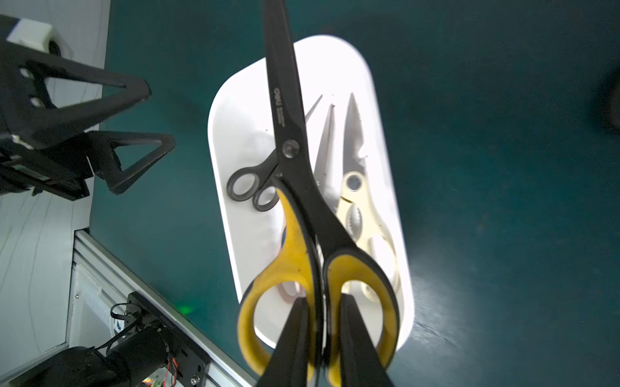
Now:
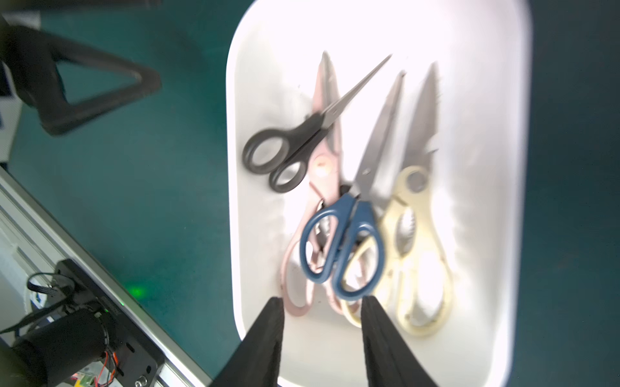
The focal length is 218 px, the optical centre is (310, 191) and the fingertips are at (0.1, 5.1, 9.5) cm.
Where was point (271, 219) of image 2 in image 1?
[260, 232]
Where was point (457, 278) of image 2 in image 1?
[399, 251]
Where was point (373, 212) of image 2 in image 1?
[328, 212]
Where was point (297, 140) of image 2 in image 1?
[264, 172]
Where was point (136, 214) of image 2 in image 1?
[175, 248]
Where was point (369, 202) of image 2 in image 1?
[326, 205]
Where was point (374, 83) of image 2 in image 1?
[314, 117]
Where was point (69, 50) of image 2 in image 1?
[118, 138]
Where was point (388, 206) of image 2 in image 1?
[339, 205]
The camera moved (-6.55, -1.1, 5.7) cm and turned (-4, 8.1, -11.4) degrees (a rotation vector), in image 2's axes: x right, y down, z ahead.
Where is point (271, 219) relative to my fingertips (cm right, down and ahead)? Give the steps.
Same point in image 1: (260, 232)
Lens distortion: small
With the camera's turn undone = (260, 232) rotated by (4, -8.1, 11.4) degrees = (221, 204)
Parallax in x = 221 − 271 = -50 px
Pixels from centre = 221 − 310 = -89 px
Depth = (focal length × move right − pixels from centre × move ahead) / parallax = (218 × (-6.55) − (-89) × 5.7) / (-50) = (-1427.9 − (-507.3)) / (-50) = -920.6 / (-50) = 18.4 cm
Right of the camera ≈ -3.4 cm
Down from the camera ≈ 2.2 cm
Offset = (right, down, depth) − fingertips = (-3.4, 2.2, 18.4) − (0.1, 5.1, 9.5) = (-3.5, -2.9, 8.9) cm
Between the fingers? no
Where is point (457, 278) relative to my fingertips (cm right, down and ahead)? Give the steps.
Same point in image 1: (399, 251)
Lens distortion: small
With the camera's turn undone = (399, 251) rotated by (4, -8.1, 11.4) degrees = (353, 245)
Parallax in x = 353 − 457 = -104 px
Pixels from centre = 353 − 310 = 43 px
Depth = (focal length × move right − pixels from centre × move ahead) / parallax = (218 × (-6.55) − 43 × 5.7) / (-104) = (-1427.9 − 245.1) / (-104) = -1673 / (-104) = 16.1 cm
Right of the camera ≈ 10.9 cm
Down from the camera ≈ 6.1 cm
Offset = (right, down, depth) − fingertips = (10.9, 6.1, 16.1) − (0.1, 5.1, 9.5) = (10.8, 1.0, 6.6) cm
Between the fingers? no
